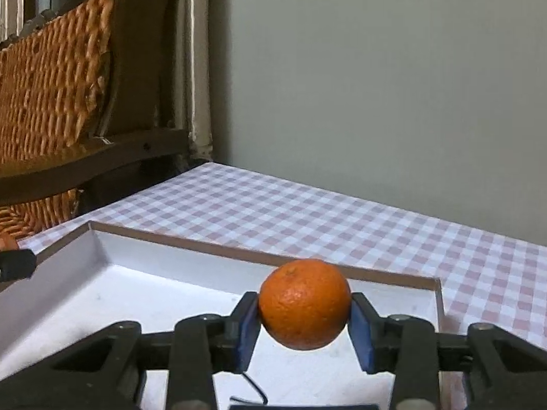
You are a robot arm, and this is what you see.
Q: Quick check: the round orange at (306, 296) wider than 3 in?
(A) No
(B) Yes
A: A
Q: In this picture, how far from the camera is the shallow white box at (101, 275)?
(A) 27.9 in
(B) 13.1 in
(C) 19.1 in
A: B
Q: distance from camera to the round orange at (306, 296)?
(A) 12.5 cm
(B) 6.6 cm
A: A
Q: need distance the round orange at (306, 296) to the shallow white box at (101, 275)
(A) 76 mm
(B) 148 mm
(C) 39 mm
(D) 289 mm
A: D
